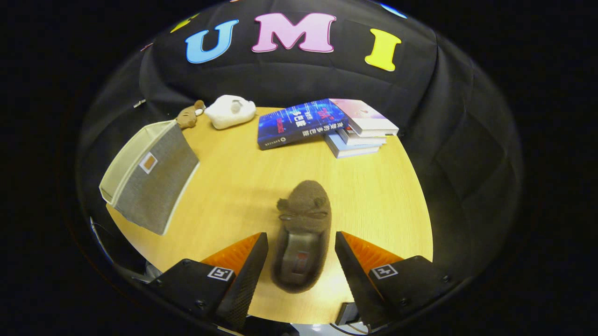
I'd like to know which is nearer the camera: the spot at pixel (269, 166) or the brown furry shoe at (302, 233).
brown furry shoe at (302, 233)
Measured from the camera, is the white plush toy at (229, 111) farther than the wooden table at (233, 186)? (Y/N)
Y
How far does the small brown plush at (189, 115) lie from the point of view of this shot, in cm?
50.9
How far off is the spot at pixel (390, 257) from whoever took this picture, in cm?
8.4
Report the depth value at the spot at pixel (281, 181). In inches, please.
14.1
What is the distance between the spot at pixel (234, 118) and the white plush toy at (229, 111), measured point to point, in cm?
3.9
